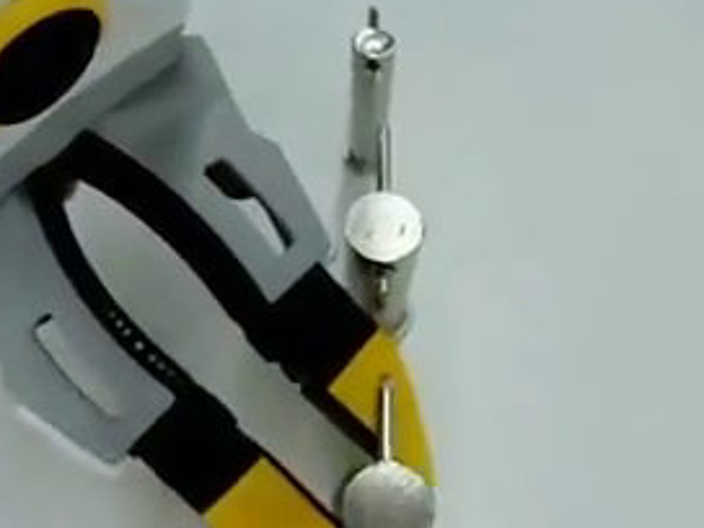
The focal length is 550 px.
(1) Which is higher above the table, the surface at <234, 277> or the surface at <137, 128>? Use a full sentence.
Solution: Of the surface at <234, 277> and the surface at <137, 128>, the surface at <137, 128> is higher.
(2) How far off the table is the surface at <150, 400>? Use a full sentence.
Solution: Measured up from the table, the surface at <150, 400> is at 2.7 in.
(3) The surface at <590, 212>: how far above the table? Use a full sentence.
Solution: Relative to the table, the height of the surface at <590, 212> is 0.0 in.
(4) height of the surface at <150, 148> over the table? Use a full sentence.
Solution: The surface at <150, 148> is 3.4 in above the table.
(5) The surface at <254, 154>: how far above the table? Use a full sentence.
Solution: Measured up from the table, the surface at <254, 154> is at 3.1 in.
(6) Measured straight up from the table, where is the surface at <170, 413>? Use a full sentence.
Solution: Measured up from the table, the surface at <170, 413> is at 2.6 in.
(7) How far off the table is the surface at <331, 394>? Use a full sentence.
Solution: Measured up from the table, the surface at <331, 394> is at 2.1 in.
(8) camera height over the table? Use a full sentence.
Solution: The lens's height over the table is 7.1 in.
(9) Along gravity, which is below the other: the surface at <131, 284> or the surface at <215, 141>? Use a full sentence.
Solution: Of the surface at <131, 284> and the surface at <215, 141>, the surface at <131, 284> is lower.
